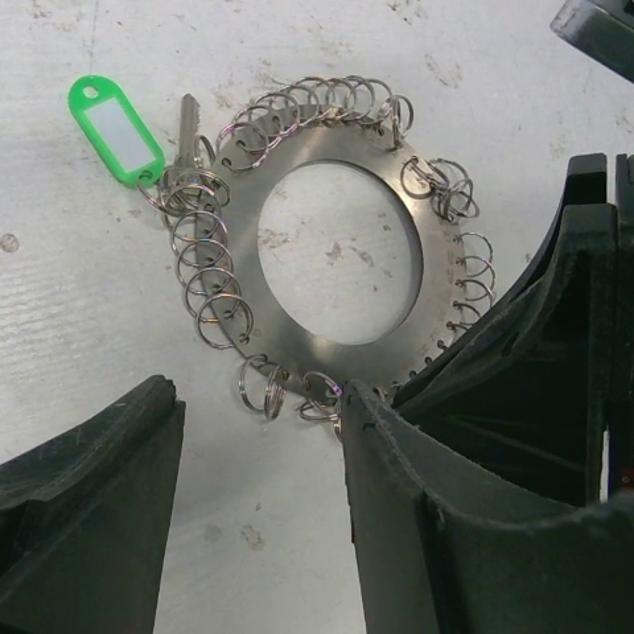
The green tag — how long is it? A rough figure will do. 2 inches.
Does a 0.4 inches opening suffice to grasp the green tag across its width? Nope.
